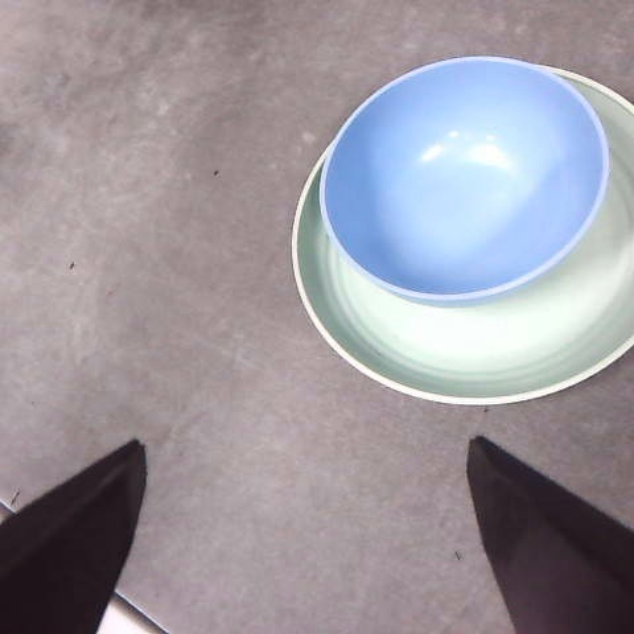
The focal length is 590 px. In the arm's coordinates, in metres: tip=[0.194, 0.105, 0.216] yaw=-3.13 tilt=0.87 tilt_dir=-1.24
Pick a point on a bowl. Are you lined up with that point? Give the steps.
Bowl: at (464, 177)
Where the gripper would land, going straight down: (446, 540)
Error right in the picture ≈ 0.030 m
Error up in the picture ≈ 0.204 m
Picture right, in the arm's axes = (cos(yaw), sin(yaw)) = (cos(-3.13), sin(-3.13)) = (-1.000, -0.012)
Picture up, in the arm's axes = (-sin(yaw), cos(yaw)) = (0.012, -1.000)
Move = error right × picture right + error up × picture up = 0.030 × (-1.000, -0.012) + 0.204 × (0.012, -1.000) = (-0.028, -0.204) m
Target = tip + move = (0.194, 0.105) + (-0.028, -0.204) = (0.166, -0.099) m
Distance to move = √((-0.028)² + (-0.204)²) = 0.206 m
Lined up (within 0.02 m)? 0.206 ≥ 0.02, so no
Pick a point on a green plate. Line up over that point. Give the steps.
Green plate: at (526, 344)
Where the gripper would land, going straight down: (446, 540)
Error right in the picture ≈ 0.050 m
Error up in the picture ≈ 0.094 m
Picture right, in the arm's axes = (cos(yaw), sin(yaw)) = (cos(-3.13), sin(-3.13)) = (-1.000, -0.012)
Picture up, in the arm's axes = (-sin(yaw), cos(yaw)) = (0.012, -1.000)
Move = error right × picture right + error up × picture up = 0.050 × (-1.000, -0.012) + 0.094 × (0.012, -1.000) = (-0.049, -0.095) m
Target = tip + move = (0.194, 0.105) + (-0.049, -0.095) = (0.145, 0.010) m
Distance to move = √((-0.049)² + (-0.095)²) = 0.107 m
Lined up before moving (within 0.02 m)? 0.107 ≥ 0.02, so no
